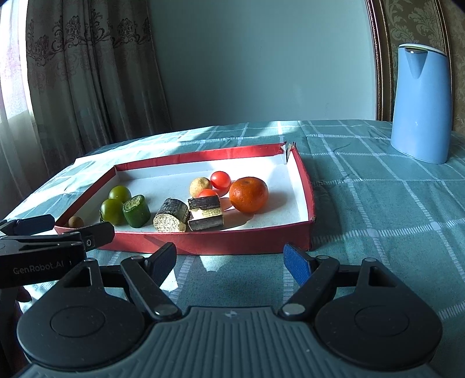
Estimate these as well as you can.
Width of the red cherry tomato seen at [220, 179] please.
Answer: 1.1 inches
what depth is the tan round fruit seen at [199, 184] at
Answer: 10.7 inches
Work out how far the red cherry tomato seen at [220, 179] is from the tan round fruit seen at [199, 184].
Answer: 1.2 inches
